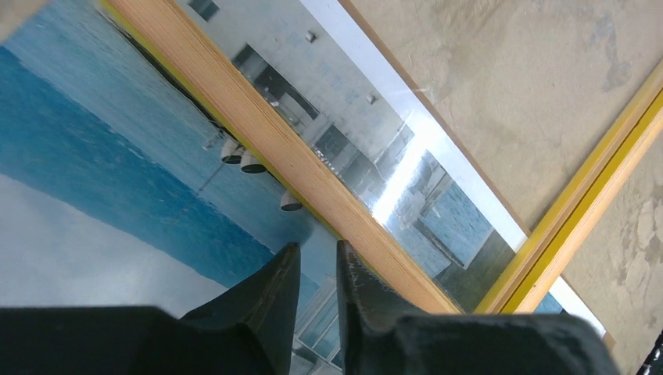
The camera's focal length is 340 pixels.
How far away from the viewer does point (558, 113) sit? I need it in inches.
About 9.0 inches.

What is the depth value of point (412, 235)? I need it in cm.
About 19.0 centimeters.

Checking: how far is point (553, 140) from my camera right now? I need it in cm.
About 23.0 centimeters.

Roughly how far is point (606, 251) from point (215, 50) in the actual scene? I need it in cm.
About 32.2 centimeters.

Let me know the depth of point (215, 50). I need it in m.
About 0.126 meters.

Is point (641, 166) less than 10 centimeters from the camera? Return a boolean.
False

